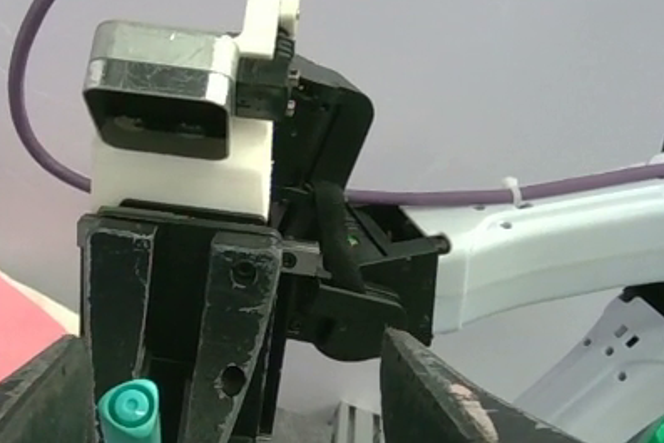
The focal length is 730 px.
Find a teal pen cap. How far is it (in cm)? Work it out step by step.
Location: (131, 402)
Edges: (104, 433), (159, 429)
Span in the image = sqrt((159 - 104)^2 + (433 - 429)^2) = 55 px
Real span: about 1.1 cm
Distance = focal length * real span / span in the image = 730 * 1.1 / 55 = 14.6 cm
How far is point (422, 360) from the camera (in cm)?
12.0
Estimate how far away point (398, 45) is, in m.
0.671
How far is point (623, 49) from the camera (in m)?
0.641
